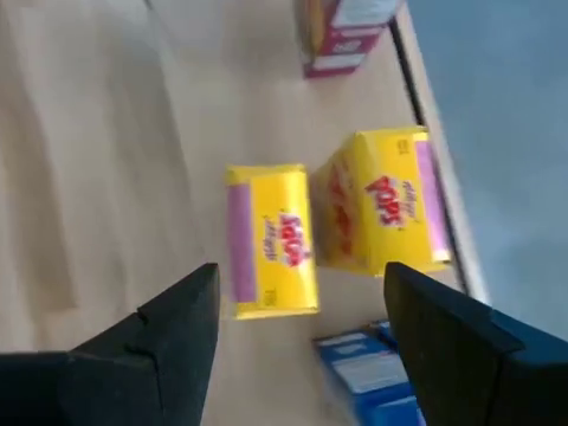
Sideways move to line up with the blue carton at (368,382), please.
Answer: I need to move sideways to line up with the blue carton at (368,382), and the move is 1.5 inches right.
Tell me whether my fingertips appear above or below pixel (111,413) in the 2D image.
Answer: In the 2D image, the fingertips are above pixel (111,413).
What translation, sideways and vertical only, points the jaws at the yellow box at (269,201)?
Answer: In the plane perpendicular to the gripper's axis, the tool must move to align with the yellow box at (269,201) by 0.5 inches left and 0.0 inches up.
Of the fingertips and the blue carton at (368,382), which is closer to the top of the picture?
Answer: The fingertips are nearer the top of the picture than the blue carton at (368,382).
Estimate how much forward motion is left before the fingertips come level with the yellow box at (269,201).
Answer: Counting only the direction the gripper points, the yellow box at (269,201) is ahead of the jaw tips by 2.7 inches.
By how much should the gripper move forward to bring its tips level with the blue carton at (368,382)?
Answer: Counting only the direction the gripper points, the blue carton at (368,382) is ahead of the jaw tips by 2.2 inches.
